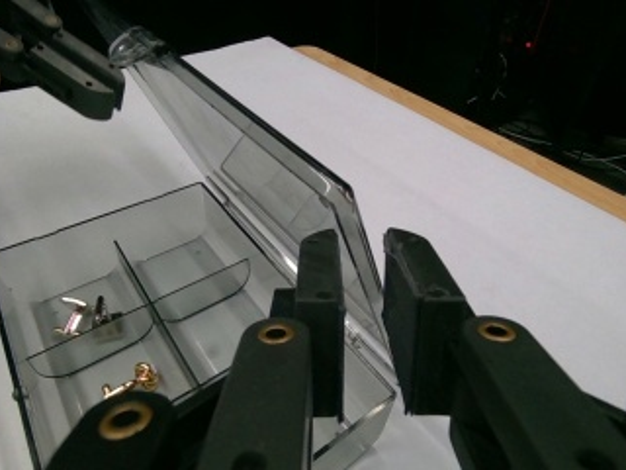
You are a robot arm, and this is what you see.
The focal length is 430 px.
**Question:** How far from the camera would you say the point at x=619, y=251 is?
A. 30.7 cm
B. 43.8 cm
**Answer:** A. 30.7 cm

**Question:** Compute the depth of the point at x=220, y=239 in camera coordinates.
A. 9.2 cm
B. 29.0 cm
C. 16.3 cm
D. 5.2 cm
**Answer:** B. 29.0 cm

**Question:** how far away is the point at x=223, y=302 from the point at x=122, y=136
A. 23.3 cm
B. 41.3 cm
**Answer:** A. 23.3 cm

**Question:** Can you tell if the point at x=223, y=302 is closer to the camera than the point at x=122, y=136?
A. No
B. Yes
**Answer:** B. Yes

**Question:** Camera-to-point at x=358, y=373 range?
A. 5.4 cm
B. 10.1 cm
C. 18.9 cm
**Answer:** C. 18.9 cm

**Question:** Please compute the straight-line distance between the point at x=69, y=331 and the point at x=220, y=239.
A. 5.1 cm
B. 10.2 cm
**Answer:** B. 10.2 cm

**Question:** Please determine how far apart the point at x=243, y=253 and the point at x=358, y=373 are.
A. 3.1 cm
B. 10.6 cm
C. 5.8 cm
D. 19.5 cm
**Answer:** B. 10.6 cm

